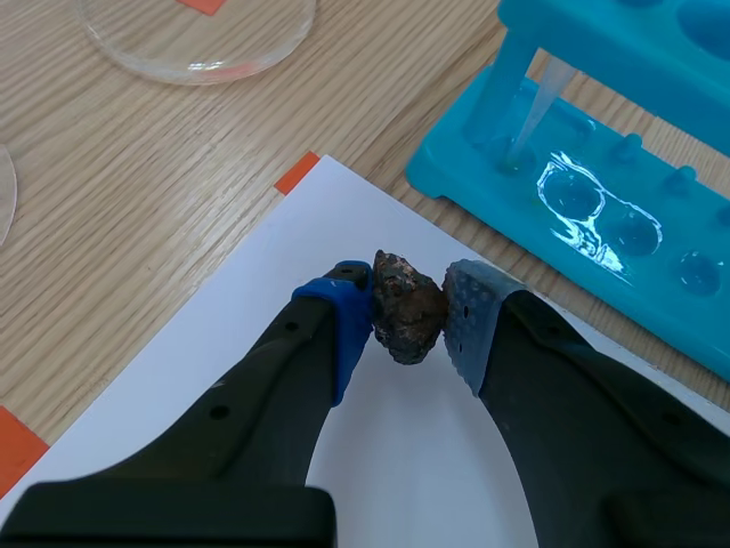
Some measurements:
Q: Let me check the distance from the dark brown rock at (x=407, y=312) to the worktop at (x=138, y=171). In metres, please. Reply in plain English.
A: Close to 0.100 m.
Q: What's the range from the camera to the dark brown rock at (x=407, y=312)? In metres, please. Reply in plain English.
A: The camera is 0.117 m from the dark brown rock at (x=407, y=312).
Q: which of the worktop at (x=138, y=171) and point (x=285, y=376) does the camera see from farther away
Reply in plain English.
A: The worktop at (x=138, y=171) sits farther back.
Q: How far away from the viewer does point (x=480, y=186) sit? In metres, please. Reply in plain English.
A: It's roughly 0.140 m from the lens.
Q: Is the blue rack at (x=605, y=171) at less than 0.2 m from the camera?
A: Yes.
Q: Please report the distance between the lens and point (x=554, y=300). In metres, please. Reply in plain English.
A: Looks like 0.142 m.
